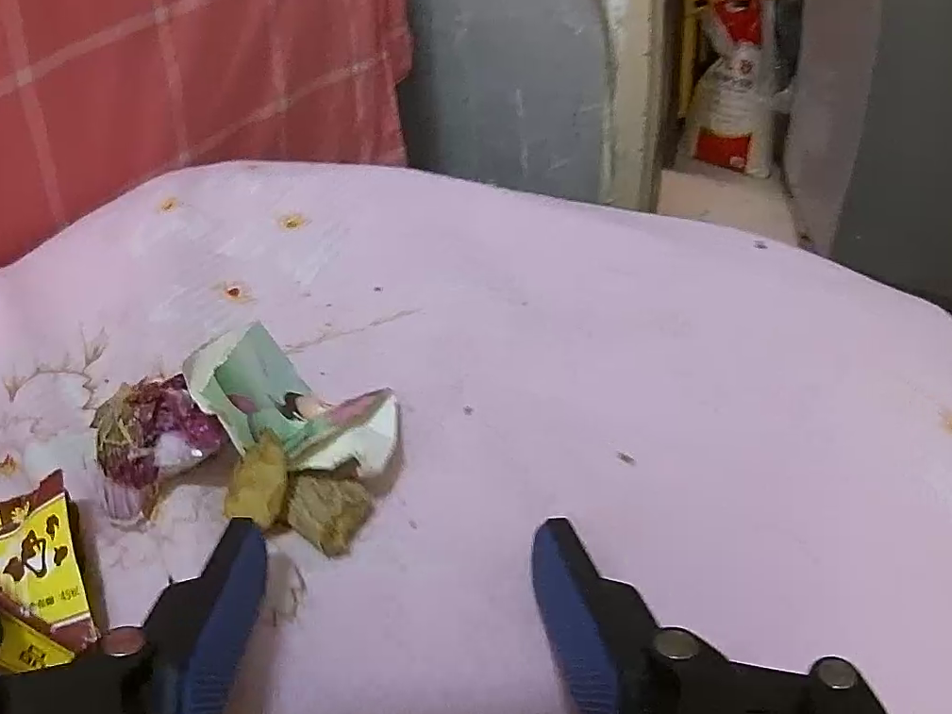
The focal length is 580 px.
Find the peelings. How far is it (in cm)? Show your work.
Pixel: (303, 489)
Opposite edges: (289, 484), (360, 529)
Span in pixels = sqrt((360 - 289)**2 + (529 - 484)**2) = 84 px
Real span ~ 2.0 cm
Distance from the camera = focal length * real span / span in pixels = 580 * 2.0 / 84 = 13.8 cm
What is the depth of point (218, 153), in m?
0.390
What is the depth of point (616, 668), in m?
0.073
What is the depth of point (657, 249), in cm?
20.1
